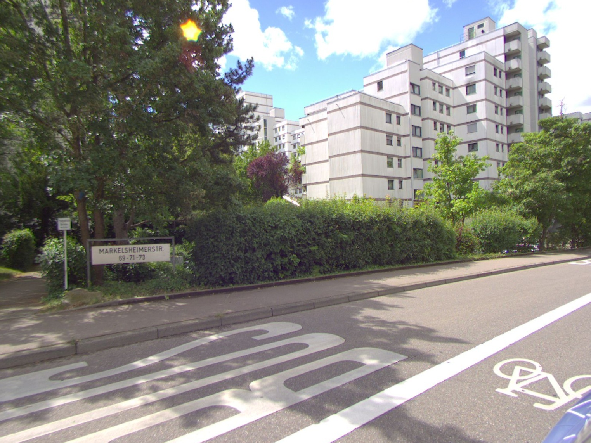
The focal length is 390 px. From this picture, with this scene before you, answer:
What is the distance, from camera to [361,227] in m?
11.6

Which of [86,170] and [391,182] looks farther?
[391,182]

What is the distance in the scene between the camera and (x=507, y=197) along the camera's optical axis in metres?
24.2

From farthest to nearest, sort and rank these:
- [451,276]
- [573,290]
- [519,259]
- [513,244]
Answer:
[513,244], [519,259], [451,276], [573,290]

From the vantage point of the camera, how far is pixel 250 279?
347 inches

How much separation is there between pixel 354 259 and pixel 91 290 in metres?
7.08

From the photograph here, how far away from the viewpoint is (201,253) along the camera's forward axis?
8.25 meters

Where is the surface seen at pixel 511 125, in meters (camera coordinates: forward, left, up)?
(63.89, -34.34, 14.78)

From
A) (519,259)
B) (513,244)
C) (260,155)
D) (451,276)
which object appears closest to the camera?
(451,276)

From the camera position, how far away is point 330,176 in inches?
1949

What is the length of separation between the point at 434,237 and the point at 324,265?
234 inches

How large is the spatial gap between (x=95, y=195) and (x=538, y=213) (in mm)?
23268

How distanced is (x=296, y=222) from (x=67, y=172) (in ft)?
17.2

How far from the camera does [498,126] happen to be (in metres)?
60.7

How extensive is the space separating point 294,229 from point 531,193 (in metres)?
20.2

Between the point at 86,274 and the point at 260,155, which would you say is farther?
the point at 260,155

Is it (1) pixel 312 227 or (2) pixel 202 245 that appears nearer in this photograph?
(2) pixel 202 245

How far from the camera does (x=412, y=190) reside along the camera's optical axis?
52.0 m

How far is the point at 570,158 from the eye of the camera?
21.6 meters

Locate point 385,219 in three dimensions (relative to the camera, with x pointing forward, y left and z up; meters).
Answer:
(12.66, -2.89, 0.07)

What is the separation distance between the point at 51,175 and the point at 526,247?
22.8 metres

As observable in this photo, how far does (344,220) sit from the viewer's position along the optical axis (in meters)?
11.1

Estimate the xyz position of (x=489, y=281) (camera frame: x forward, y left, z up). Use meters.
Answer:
(10.80, -5.22, -1.57)
